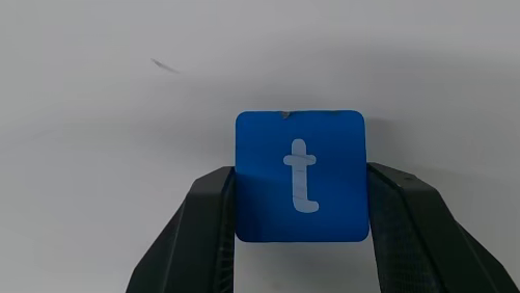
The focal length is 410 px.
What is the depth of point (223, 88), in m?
0.13
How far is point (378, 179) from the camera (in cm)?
8.7
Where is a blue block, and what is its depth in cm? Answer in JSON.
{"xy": [300, 161], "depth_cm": 9.4}
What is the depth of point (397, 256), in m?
0.07
